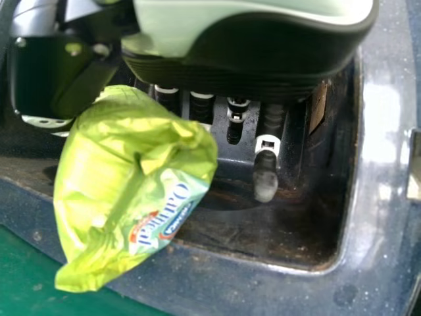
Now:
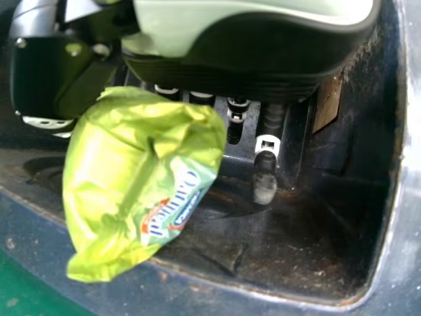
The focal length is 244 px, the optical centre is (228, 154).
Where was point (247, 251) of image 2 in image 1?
[242, 232]
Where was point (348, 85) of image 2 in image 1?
[331, 88]
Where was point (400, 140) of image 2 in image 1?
[356, 131]
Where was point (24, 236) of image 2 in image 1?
[50, 227]
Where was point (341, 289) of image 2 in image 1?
[317, 259]
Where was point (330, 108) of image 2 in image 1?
[320, 110]
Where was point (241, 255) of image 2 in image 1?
[235, 234]
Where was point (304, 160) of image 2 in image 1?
[303, 161]
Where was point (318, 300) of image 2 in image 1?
[296, 266]
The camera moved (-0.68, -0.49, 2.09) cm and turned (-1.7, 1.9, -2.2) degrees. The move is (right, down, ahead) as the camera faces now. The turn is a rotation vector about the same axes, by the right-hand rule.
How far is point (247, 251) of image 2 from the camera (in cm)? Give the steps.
Match in image 1: (242, 232)
Lens distortion: small
With the camera's turn undone = (242, 232) rotated by (1.7, -1.9, 2.2) degrees = (231, 224)
Parallax in y = 224 - 251 = -27 px
Pixels from centre = 224 - 154 = 70 px
Depth = (focal length * move down - pixels from centre * move ahead) / parallax = (244 * (-0.49) - 70 * 2.09) / (-27) = (-119.56 - 146.3) / (-27) = -265.86 / (-27) = 9.8 cm
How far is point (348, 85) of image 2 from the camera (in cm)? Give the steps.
Match in image 1: (331, 88)
Lens distortion: too large to triangulate
Estimated depth ~ 13.7 cm
